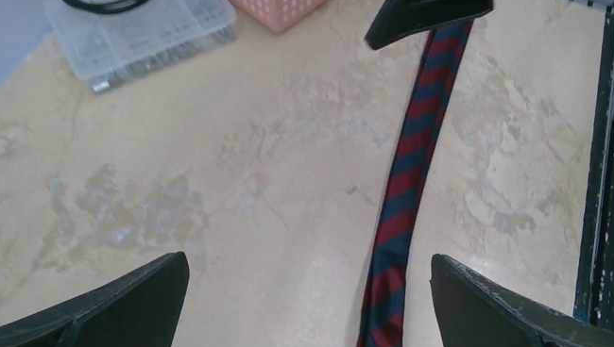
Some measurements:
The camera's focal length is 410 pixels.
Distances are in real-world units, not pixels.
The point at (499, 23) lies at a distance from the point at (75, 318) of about 644 mm.
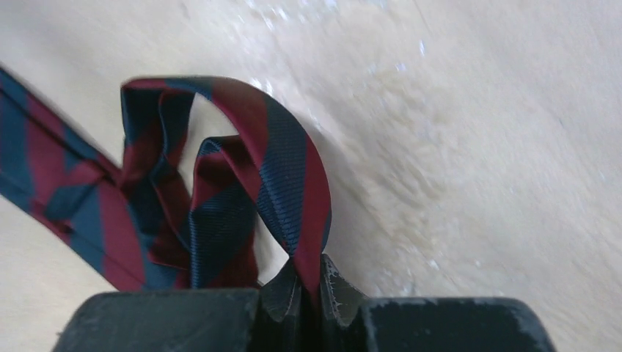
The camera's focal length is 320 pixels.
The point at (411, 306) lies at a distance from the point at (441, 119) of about 142 mm.
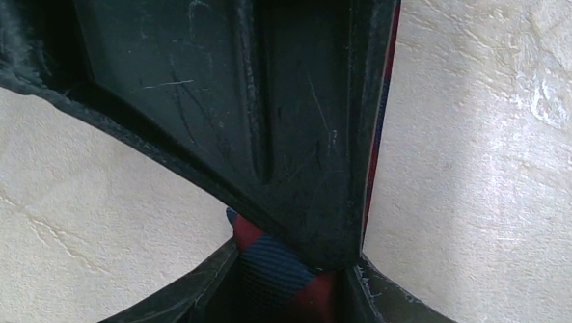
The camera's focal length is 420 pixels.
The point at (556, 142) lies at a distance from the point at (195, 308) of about 140 mm.
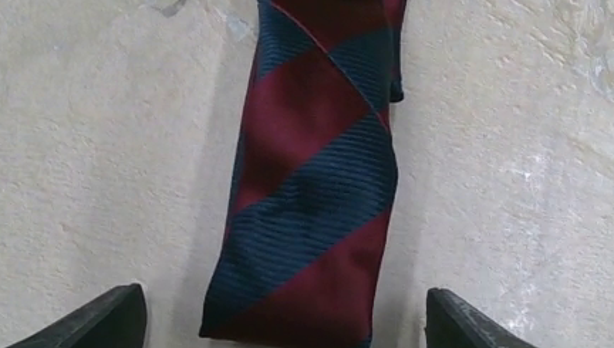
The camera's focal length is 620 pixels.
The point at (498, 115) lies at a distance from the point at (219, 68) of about 81 mm.
